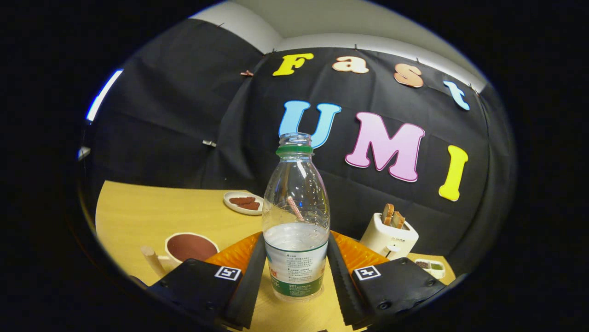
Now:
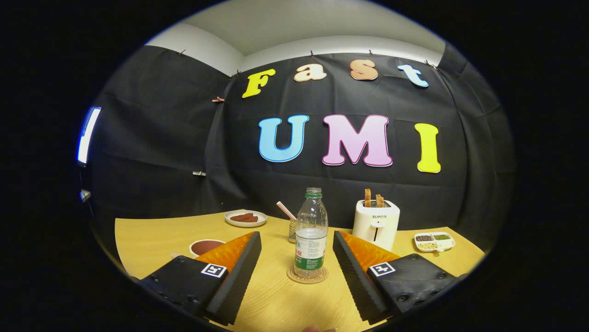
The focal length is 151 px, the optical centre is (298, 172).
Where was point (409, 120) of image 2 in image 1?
[444, 139]
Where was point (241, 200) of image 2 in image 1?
[246, 180]
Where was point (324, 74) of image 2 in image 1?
[365, 70]
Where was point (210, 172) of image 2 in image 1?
[221, 144]
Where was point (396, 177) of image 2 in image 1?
[415, 196]
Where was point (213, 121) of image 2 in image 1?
[237, 94]
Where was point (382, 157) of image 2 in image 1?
[409, 171]
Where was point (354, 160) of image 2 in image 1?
[379, 167]
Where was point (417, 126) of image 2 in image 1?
[450, 148]
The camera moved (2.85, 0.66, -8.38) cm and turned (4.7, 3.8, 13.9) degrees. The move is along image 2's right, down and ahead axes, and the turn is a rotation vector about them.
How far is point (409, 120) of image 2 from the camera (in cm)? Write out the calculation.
Match in image 1: (444, 139)
Lens distortion: too large to triangulate
Estimated depth ≈ 60.9 cm
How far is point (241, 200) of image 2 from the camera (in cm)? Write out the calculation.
Match in image 1: (246, 180)
Lens distortion: too large to triangulate
Estimated depth ≈ 97.6 cm
